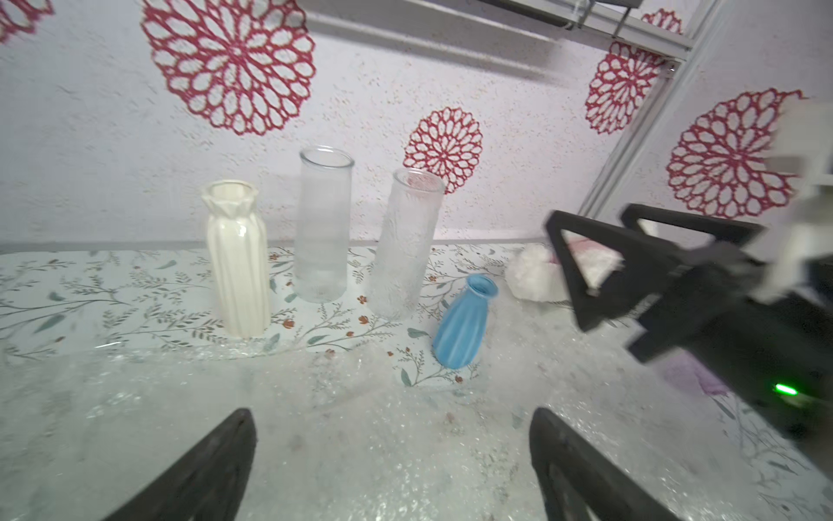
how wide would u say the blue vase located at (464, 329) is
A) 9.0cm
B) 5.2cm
B
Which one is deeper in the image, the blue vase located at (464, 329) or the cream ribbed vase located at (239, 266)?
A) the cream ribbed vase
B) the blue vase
B
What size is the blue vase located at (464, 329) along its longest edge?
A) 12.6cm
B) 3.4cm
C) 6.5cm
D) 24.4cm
A
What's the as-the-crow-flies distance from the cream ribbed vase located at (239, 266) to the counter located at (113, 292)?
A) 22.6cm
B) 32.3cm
A
